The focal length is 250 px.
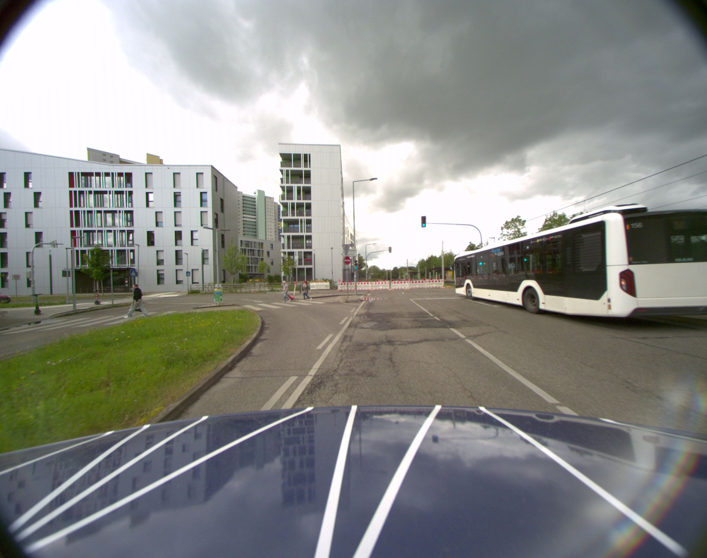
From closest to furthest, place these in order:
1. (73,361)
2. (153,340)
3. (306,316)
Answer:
1. (73,361)
2. (153,340)
3. (306,316)

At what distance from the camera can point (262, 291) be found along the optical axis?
32.4 meters

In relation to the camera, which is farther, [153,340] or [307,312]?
[307,312]

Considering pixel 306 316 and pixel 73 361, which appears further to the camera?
pixel 306 316

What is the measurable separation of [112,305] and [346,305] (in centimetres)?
2034

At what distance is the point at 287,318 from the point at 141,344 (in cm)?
548

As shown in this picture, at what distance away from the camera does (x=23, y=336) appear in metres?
9.39

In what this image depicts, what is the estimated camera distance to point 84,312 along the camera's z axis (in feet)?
54.6

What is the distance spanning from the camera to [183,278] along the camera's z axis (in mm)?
36190

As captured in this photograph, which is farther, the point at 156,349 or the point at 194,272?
the point at 194,272

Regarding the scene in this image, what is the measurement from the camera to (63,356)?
529 centimetres

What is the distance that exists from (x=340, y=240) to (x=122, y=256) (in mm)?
33023

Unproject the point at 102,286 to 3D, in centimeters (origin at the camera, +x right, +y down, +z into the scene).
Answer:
(-3666, 66, 3614)

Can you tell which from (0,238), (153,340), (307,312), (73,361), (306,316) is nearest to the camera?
(73,361)

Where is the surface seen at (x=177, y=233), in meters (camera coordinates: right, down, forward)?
(-26.72, -7.23, 37.43)

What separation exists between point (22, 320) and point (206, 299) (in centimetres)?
1173

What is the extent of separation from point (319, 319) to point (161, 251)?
123ft

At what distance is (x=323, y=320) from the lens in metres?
10.1

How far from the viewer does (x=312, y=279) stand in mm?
41885

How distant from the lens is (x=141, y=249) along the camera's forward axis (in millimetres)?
35725

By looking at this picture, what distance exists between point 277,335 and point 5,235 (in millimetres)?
55411

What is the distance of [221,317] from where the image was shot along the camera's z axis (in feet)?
34.2

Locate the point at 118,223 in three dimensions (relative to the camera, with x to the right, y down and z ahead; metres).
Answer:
(-33.77, -8.26, 35.41)
